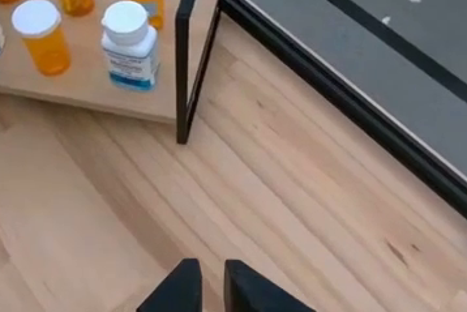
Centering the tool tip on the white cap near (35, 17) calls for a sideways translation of 5.7 inches to the left.
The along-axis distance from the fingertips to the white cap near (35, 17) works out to 13.7 inches.
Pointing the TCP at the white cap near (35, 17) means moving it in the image up.
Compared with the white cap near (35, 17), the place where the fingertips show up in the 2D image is lower.
